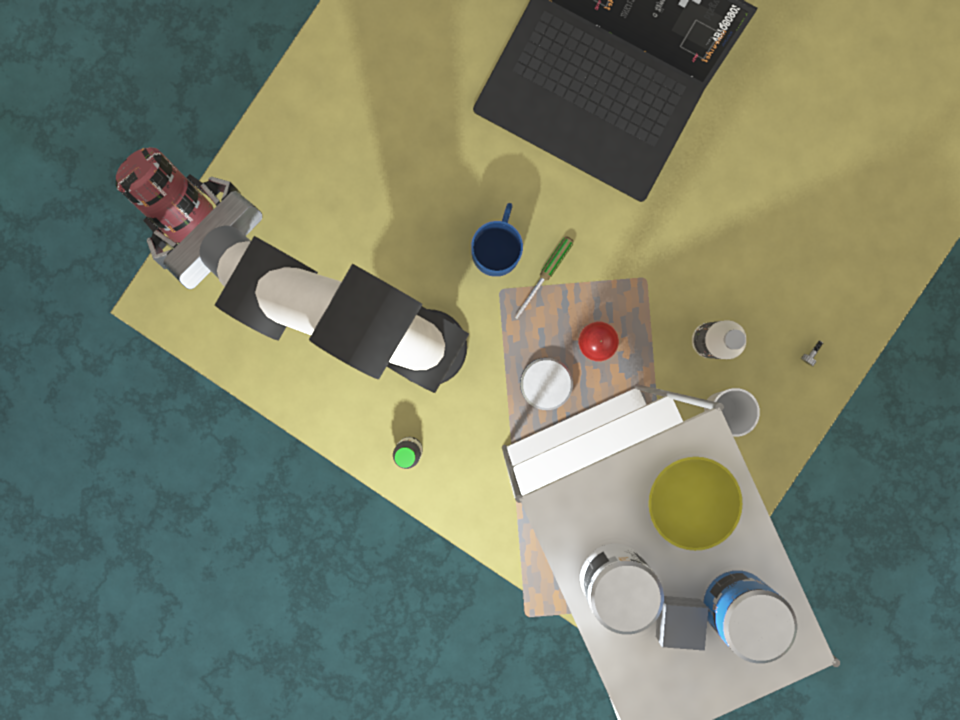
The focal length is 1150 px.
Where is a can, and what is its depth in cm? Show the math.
Position in the image: (546, 383)
Edges: (520, 384), (572, 384)
Size in pixels = 572 - 520 = 52 px
Physical size ≈ 8.4 cm
Depth = focal length · physical size / size in pixels = 1150 · 8.4 / 52 = 185.8 cm
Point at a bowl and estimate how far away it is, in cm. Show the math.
Position in the image: (695, 503)
Edges: (662, 470), (728, 536)
Size in pixels = √((728 - 662)² + (536 - 470)²) = 93 px
Physical size ≈ 10.0 cm
Depth = focal length · physical size / size in pixels = 1150 · 10.0 / 93 = 123.7 cm
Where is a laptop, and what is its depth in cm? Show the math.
Position in the image: (610, 80)
Edges: (524, 11), (696, 103)
Size in pixels = √((696 - 524)² + (103 - 11)²) = 195 px
Physical size ≈ 32.0 cm
Depth = focal length · physical size / size in pixels = 1150 · 32.0 / 195 = 188.7 cm
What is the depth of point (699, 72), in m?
1.857
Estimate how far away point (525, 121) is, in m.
1.881
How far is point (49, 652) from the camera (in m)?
2.731
